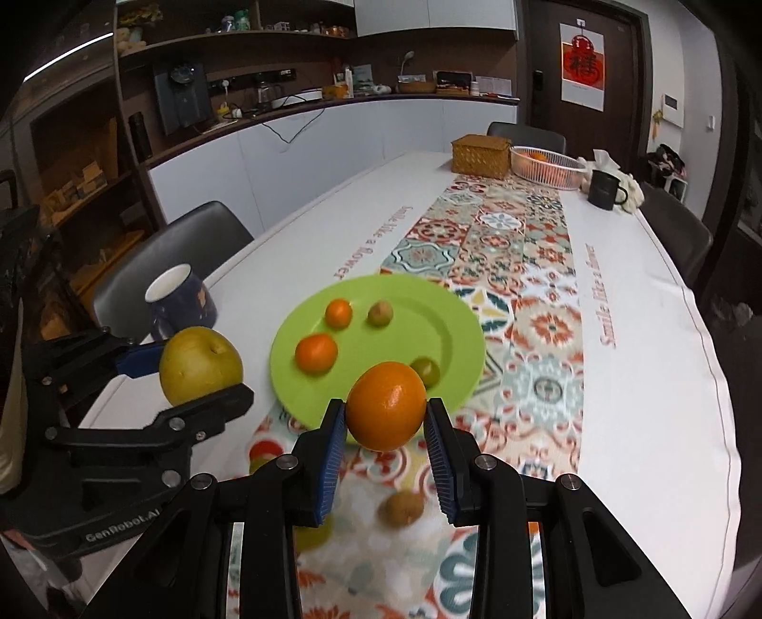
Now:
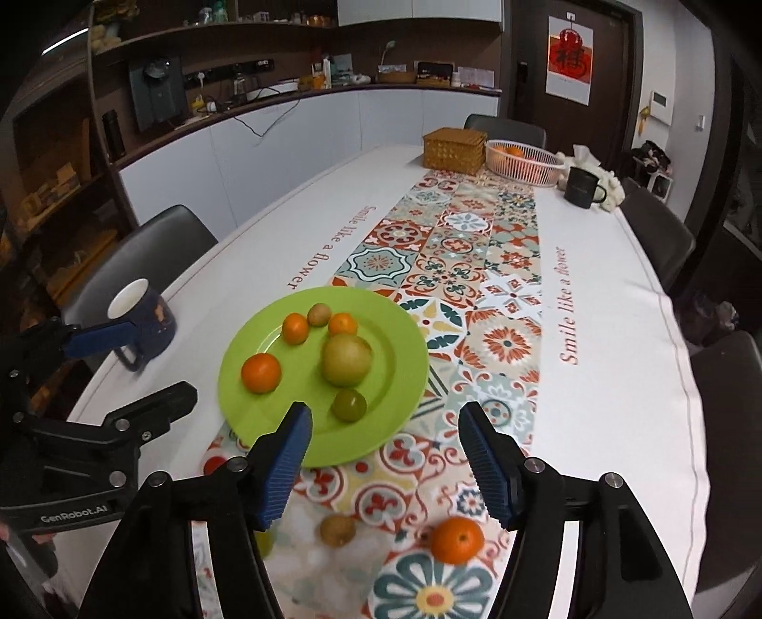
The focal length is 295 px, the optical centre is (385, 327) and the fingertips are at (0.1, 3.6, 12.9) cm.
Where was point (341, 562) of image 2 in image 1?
[405, 544]
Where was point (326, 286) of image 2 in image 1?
[375, 276]
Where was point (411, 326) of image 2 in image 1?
[465, 310]
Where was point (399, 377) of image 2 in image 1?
[457, 357]
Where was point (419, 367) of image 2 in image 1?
[477, 348]
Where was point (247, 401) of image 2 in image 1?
[301, 381]
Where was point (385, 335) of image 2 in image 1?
[439, 318]
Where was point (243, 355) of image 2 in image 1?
[296, 338]
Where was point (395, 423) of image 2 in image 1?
[456, 400]
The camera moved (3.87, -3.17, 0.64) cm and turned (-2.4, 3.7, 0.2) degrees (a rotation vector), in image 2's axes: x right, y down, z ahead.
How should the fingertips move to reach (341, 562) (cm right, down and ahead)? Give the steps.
Match in image 1: (405, 544)
Lens distortion: too large to triangulate
Depth by eye ≈ 17.6 cm
Right of the camera ≈ -3.5 cm
Down from the camera ≈ 18.6 cm
From the fingertips = (right, down, depth) - fingertips = (-3.5, 18.6, 17.6) - (0.1, 3.6, 12.9) = (-3.6, 15.0, 4.7) cm
Between the fingers? no
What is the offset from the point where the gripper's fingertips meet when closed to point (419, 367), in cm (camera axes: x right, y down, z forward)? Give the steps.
Match in image 1: (477, 348)
Lens distortion: too large to triangulate
Depth by eye ≈ 27.9 cm
Right of the camera = (x - centre x) * depth / focal length = (419 - 385) * 27.9 / 295 = 3.2 cm
Down from the camera = (y - centre y) * depth / focal length = (367 - 327) * 27.9 / 295 = 3.8 cm
From the fingertips = (right, down, depth) - fingertips = (3.2, 3.8, 27.9) - (0.1, 3.6, 12.9) = (3.1, 0.2, 15.0) cm
Between the fingers? no
